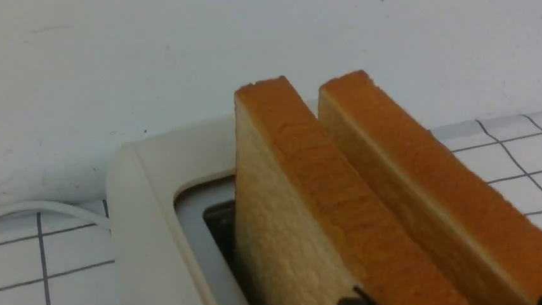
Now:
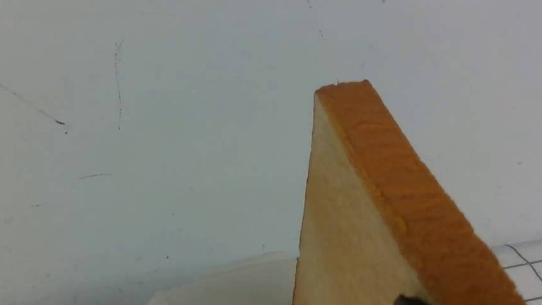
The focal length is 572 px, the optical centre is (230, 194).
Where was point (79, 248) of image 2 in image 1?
[42, 118]
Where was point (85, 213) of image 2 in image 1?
[44, 75]
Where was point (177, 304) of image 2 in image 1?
[147, 154]
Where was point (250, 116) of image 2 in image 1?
out of view
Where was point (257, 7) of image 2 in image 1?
out of view
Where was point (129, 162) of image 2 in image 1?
[91, 10]
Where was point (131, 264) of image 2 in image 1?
[104, 138]
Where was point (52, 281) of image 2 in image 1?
[16, 158]
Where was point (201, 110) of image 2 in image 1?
out of view
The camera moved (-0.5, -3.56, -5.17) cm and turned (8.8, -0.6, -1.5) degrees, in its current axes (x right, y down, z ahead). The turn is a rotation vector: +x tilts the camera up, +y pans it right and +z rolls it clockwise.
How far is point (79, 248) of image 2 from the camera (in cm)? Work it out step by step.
Same point in image 1: (42, 118)
Lens distortion: small
Without the rotation = (42, 118) rotated by (-8.8, 0.6, 1.5) degrees = (51, 202)
Disparity in y = 202 - 248 = -46 px
Pixels from centre = 202 - 194 = 8 px
Depth = (focal length × move down - pixels from centre × move ahead) / disparity = (572 × (-3.56) - 8 × (-5.17)) / (-46) = (-2036.32 - (-41.36)) / (-46) = -1994.96 / (-46) = 43.4 cm
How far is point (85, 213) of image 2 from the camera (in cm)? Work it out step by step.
Same point in image 1: (44, 75)
Lens distortion: small
Without the rotation = (44, 75) rotated by (-8.8, 0.6, 1.5) degrees = (56, 160)
Disparity in y = 160 - 213 = -53 px
Pixels from centre = 160 - 194 = -34 px
Depth = (focal length × move down - pixels from centre × move ahead) / disparity = (572 × (-3.56) - (-34) × (-5.17)) / (-53) = (-2036.32 - 175.78) / (-53) = -2212.1 / (-53) = 41.7 cm
